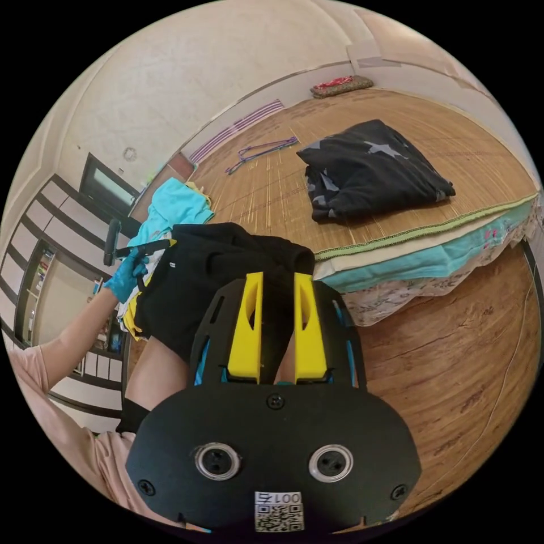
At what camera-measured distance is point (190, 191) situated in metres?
0.582

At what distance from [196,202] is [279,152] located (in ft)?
1.296

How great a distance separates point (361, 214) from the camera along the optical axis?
0.664 feet

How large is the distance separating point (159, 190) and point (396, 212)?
2.991 feet

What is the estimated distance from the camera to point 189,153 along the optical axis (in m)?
1.621

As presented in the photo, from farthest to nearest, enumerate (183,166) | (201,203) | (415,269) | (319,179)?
(183,166), (201,203), (319,179), (415,269)

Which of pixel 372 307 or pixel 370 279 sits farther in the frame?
pixel 372 307

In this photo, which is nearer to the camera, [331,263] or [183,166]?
[331,263]

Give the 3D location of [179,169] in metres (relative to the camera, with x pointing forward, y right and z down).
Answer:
(1.541, -1.192, -1.347)

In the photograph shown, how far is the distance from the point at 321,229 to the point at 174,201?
667 mm

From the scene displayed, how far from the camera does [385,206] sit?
18.8 centimetres

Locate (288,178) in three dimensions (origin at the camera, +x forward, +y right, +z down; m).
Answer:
(0.388, 0.041, -0.268)

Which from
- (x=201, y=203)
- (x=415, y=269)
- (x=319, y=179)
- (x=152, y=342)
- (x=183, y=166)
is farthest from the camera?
(x=183, y=166)

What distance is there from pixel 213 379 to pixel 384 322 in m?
0.777

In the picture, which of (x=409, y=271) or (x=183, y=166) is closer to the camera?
(x=409, y=271)

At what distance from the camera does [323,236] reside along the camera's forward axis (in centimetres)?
24.7

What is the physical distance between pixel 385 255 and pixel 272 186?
0.349 meters

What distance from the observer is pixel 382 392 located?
469 mm

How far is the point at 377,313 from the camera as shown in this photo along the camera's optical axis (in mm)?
334

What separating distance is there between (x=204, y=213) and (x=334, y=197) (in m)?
0.452

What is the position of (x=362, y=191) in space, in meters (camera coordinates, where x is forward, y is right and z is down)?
(0.193, 0.130, -0.124)

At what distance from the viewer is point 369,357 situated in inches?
22.45

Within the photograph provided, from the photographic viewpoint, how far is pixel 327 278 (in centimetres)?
22.7
